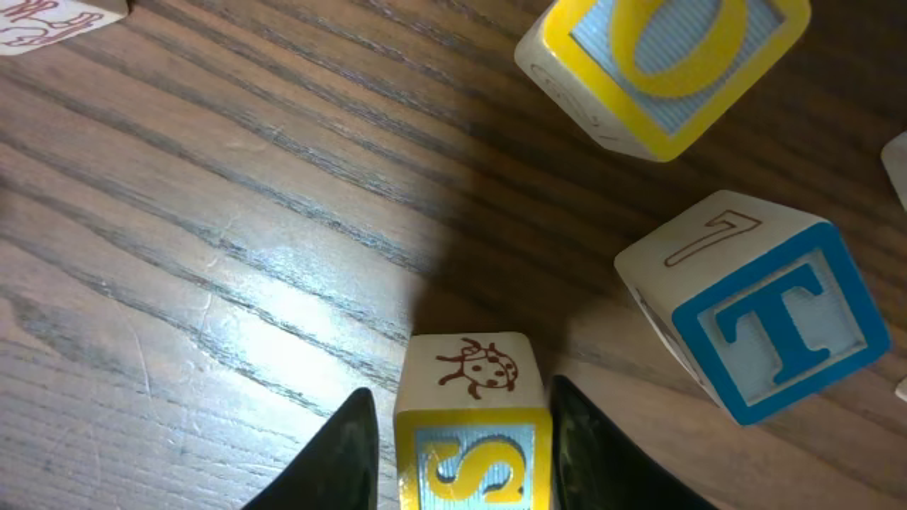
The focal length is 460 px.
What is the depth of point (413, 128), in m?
0.10
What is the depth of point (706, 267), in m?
0.08
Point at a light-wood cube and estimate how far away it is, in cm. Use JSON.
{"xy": [471, 412], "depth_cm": 8.4}
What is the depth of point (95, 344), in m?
0.12
